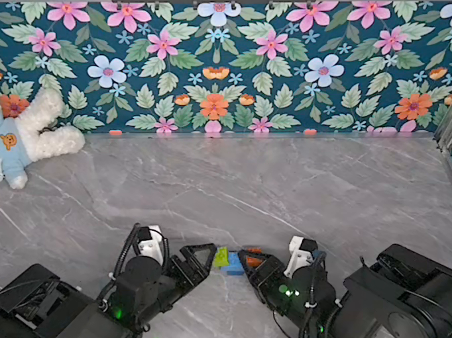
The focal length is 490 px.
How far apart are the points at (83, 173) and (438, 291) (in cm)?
81.6
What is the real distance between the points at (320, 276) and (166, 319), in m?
0.314
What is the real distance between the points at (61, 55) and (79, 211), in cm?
35.2
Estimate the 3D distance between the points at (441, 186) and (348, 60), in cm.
36.8
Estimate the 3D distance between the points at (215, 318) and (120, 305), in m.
0.249
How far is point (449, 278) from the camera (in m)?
0.571
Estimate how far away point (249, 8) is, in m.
0.996
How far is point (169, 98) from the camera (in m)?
1.177
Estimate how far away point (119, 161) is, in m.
1.177
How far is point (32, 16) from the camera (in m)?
1.005
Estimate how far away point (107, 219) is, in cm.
107.6
